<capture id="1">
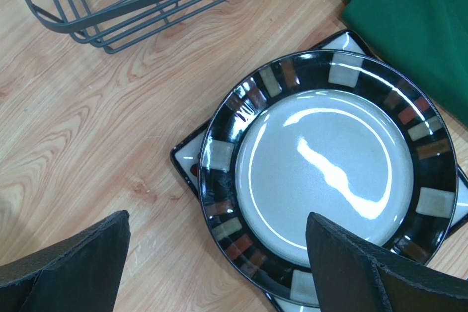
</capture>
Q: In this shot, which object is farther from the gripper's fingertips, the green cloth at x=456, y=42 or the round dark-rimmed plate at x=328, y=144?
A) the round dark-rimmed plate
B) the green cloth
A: B
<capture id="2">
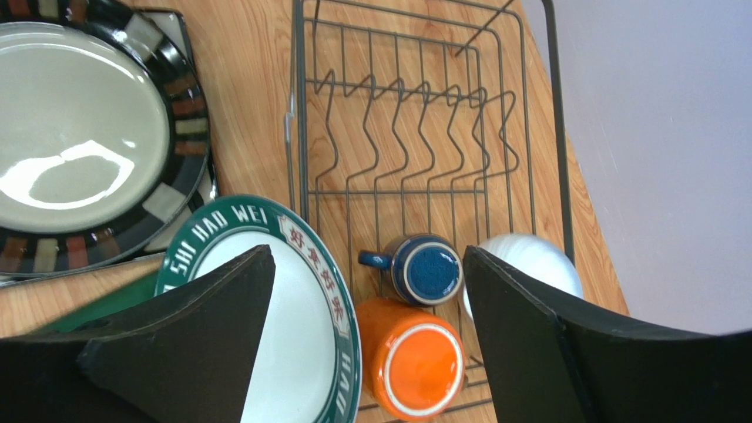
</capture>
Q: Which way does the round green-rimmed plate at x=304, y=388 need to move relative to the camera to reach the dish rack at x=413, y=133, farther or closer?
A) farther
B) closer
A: A
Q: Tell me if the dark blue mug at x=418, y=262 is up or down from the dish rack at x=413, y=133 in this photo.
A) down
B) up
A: A
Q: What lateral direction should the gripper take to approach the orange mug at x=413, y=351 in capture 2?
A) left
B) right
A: B
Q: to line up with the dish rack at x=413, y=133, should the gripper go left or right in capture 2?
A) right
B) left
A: A
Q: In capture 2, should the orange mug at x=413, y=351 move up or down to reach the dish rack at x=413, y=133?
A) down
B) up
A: B
